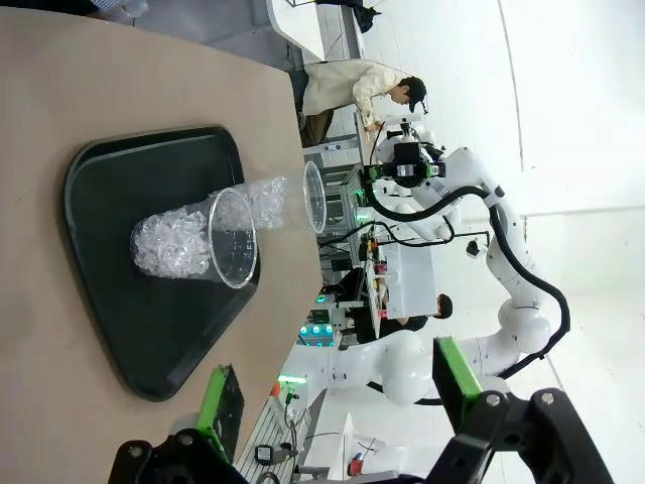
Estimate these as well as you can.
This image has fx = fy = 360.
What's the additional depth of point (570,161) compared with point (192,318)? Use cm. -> 305
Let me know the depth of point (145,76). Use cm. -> 33
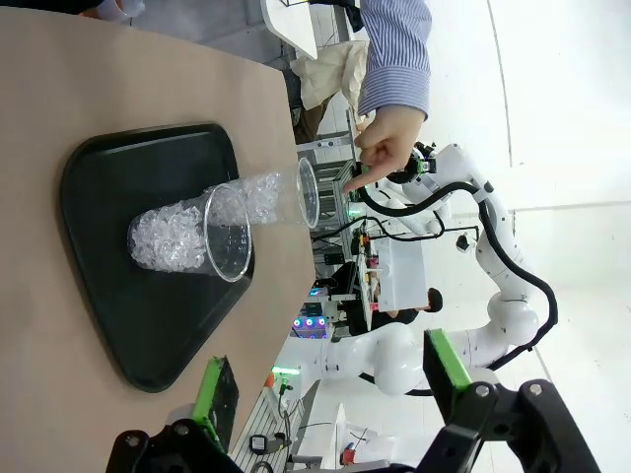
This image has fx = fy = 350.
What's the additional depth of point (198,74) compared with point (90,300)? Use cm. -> 19
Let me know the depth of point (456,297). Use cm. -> 444
